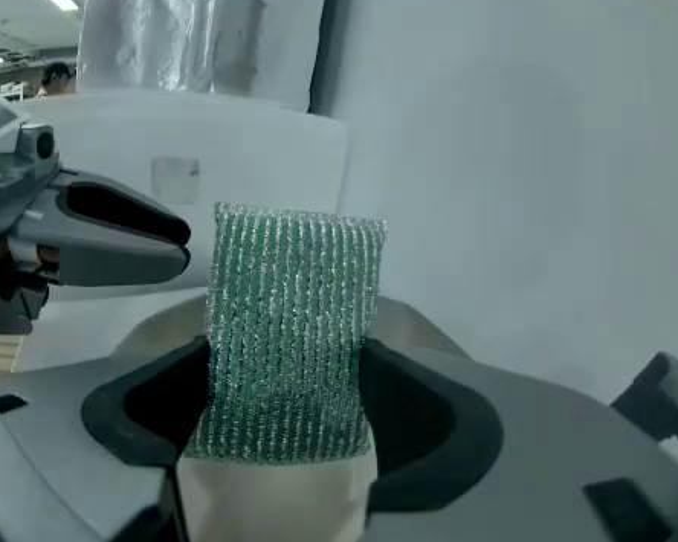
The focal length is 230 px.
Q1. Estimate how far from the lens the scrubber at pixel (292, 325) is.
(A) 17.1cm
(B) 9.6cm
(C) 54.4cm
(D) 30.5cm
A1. (B) 9.6cm

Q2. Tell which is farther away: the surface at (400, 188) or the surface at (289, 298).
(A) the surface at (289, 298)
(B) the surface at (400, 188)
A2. (B) the surface at (400, 188)

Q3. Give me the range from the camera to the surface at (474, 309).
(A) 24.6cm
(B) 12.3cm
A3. (A) 24.6cm

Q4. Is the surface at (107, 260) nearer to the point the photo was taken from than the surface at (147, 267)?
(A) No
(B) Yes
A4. (B) Yes

